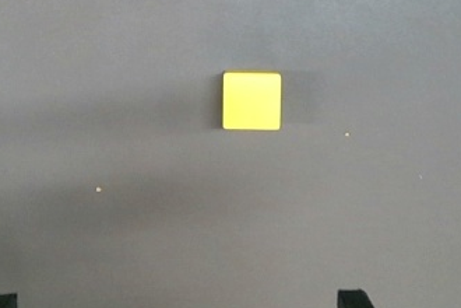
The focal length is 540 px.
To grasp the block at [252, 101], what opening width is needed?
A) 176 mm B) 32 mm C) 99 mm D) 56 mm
D
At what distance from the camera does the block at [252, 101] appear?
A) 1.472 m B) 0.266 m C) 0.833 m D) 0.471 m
D
